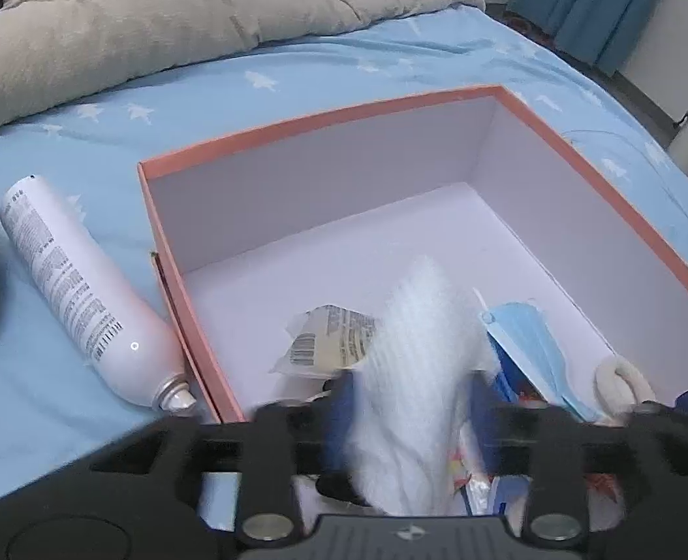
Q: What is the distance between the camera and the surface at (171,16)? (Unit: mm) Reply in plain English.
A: The estimated depth of the surface at (171,16) from the camera is 450 mm.
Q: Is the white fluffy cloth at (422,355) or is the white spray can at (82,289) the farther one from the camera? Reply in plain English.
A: In this photo, of the white fluffy cloth at (422,355) and the white spray can at (82,289), the more distant one is the white spray can.
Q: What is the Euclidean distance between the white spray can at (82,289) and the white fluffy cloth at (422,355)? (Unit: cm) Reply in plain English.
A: The straight-line distance between the white spray can at (82,289) and the white fluffy cloth at (422,355) is 24.8 cm.
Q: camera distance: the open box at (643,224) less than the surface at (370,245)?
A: yes
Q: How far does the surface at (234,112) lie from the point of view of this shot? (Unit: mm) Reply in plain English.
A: From where the picture was taken, the surface at (234,112) is about 481 mm away.
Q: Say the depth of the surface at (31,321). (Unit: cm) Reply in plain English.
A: Relative to the camera, the surface at (31,321) sits at a depth of 32.0 cm.
